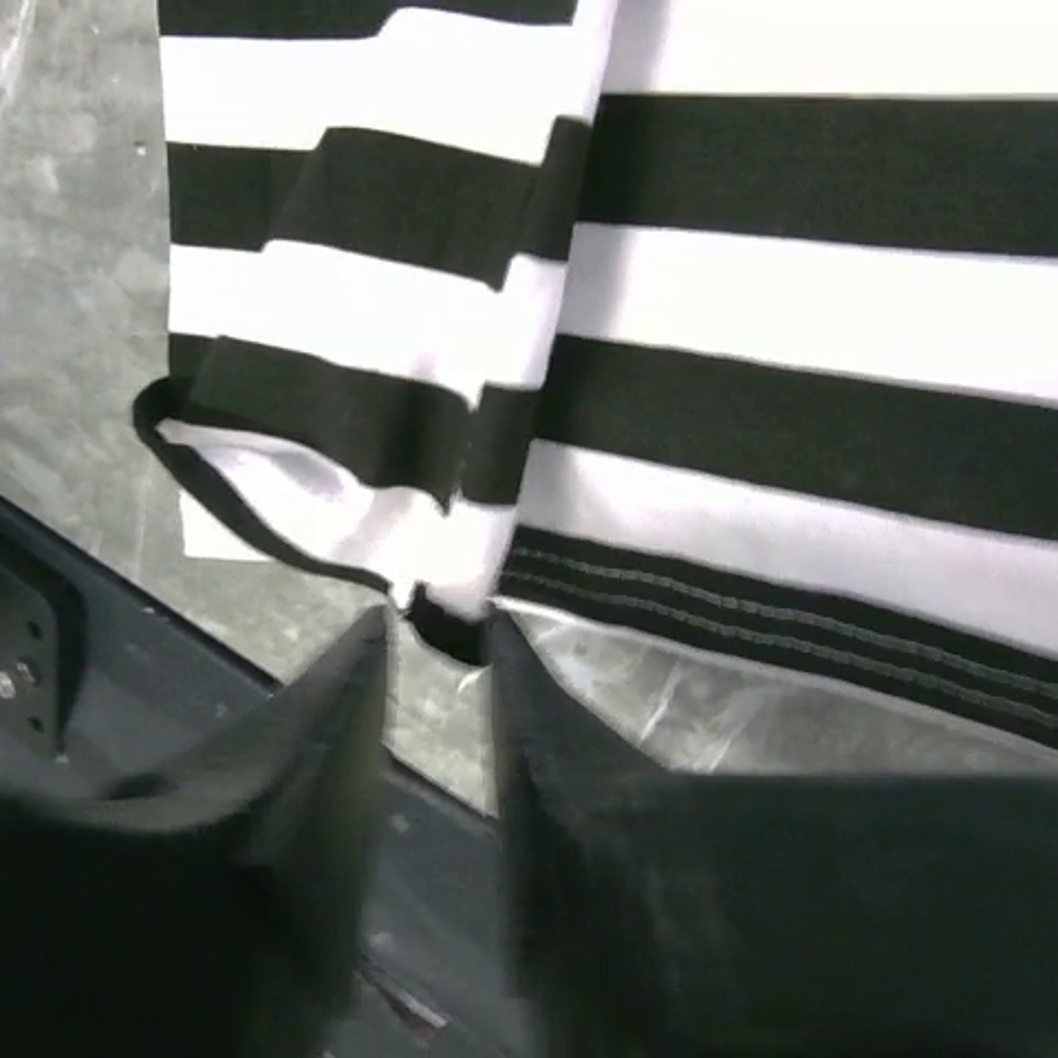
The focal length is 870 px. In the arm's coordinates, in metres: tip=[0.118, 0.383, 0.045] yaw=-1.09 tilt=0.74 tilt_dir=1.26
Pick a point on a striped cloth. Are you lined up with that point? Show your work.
Striped cloth: pixel (717, 325)
Going straight down, the gripper lands at: (506, 584)
Gap right in the image ≈ 0.034 m
Gap up in the image ≈ 0.051 m
Image right, in the arm's axes = (cos(yaw), sin(yaw)) = (cos(-1.09), sin(-1.09)) = (0.462, -0.887)
Image up, in the arm's axes = (-sin(yaw), cos(yaw)) = (0.887, 0.462)
Move = gap right × image right + gap up × image up = 0.034 × (0.462, -0.887) + 0.051 × (0.887, 0.462) = (0.061, -0.007) m
Goal = tip + move = (0.118, 0.383) + (0.061, -0.007) = (0.179, 0.376) m
Length of the move = √(0.061² + (-0.007)²) = 0.061 m
Lined up (within 0.02 m)? 0.061 ≥ 0.02, so no
